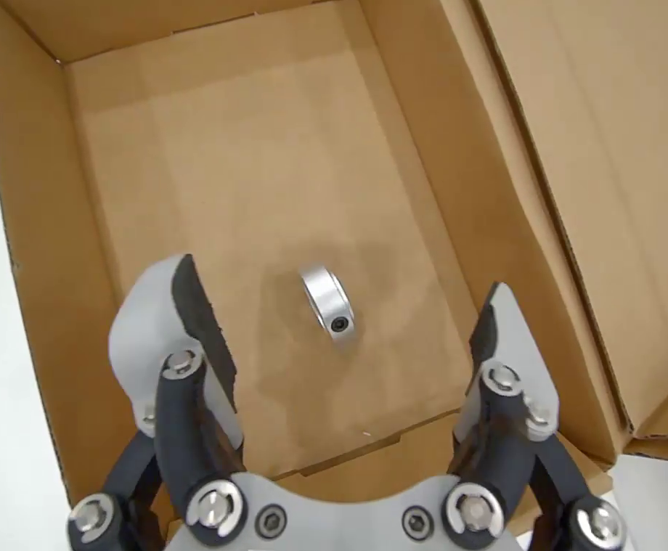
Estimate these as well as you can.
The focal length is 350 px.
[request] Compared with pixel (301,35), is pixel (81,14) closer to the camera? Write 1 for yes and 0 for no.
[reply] 1
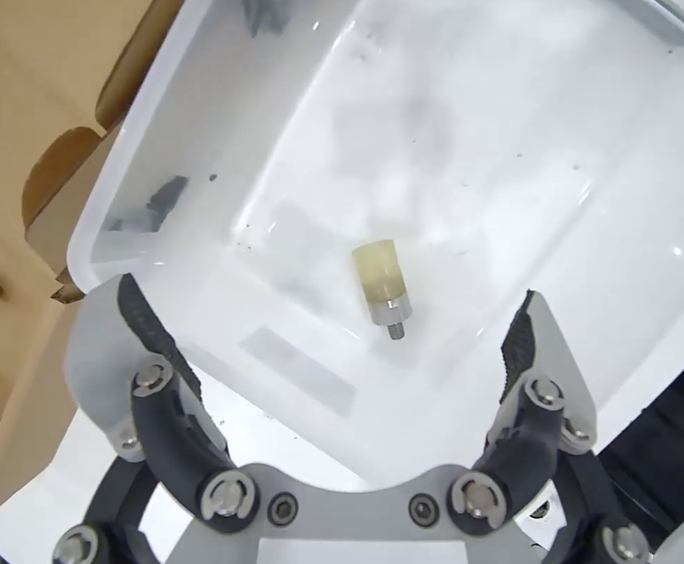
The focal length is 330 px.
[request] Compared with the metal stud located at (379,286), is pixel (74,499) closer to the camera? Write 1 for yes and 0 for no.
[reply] 0
